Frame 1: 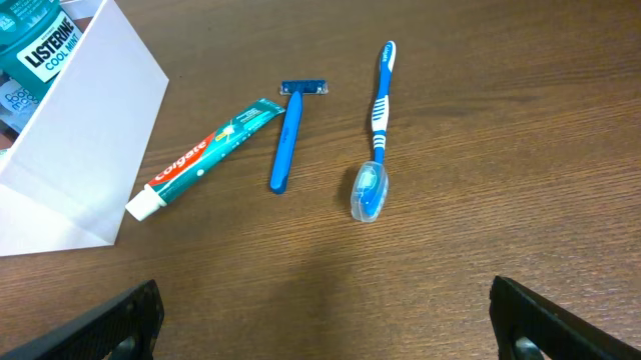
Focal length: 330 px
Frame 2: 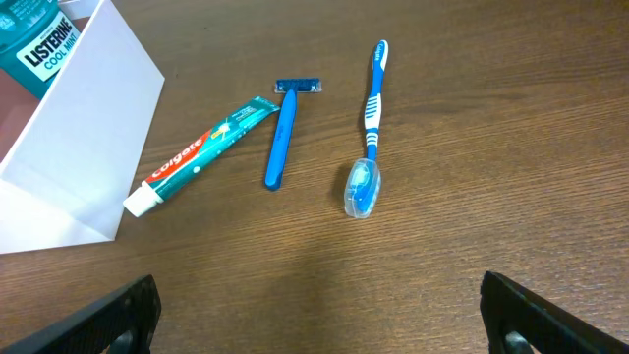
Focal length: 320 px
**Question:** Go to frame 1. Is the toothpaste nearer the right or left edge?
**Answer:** Left.

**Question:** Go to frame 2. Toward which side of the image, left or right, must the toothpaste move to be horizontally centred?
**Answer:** Right.

